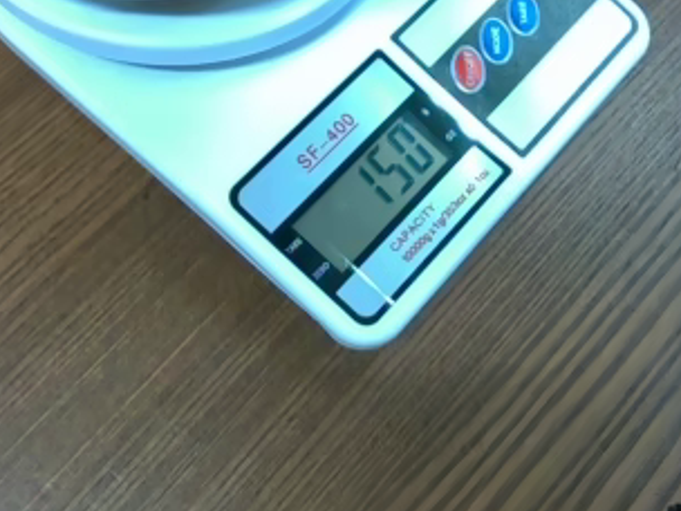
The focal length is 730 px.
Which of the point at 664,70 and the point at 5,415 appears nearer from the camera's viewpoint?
the point at 5,415

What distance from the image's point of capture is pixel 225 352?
0.215m

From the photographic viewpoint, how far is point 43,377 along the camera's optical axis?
0.209 metres

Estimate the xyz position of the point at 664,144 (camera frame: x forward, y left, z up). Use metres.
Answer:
(0.247, -0.110, 0.037)

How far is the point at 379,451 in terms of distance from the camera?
208 mm

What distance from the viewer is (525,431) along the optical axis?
0.698 feet

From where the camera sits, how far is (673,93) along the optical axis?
25.4cm

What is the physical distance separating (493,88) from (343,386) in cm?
10.3

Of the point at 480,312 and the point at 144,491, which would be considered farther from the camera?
the point at 480,312

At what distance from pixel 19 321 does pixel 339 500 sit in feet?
0.353

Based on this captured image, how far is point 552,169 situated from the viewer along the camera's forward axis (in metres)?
0.241

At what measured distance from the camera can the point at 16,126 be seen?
0.234 meters

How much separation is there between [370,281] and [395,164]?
0.036 m

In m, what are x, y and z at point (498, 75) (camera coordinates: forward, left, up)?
(0.229, -0.049, 0.056)

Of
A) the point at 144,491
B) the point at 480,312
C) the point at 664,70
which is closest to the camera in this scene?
the point at 144,491

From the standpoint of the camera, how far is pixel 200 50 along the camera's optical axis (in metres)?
0.210

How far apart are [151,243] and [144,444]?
6.1 centimetres

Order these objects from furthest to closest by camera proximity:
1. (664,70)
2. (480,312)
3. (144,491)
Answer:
(664,70), (480,312), (144,491)

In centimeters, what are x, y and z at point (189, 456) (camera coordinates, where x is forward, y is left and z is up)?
(20.5, 4.3, -5.7)

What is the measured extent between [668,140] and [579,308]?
7.0cm

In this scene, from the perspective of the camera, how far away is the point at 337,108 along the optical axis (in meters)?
0.219

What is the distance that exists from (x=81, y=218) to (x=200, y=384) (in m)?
0.064
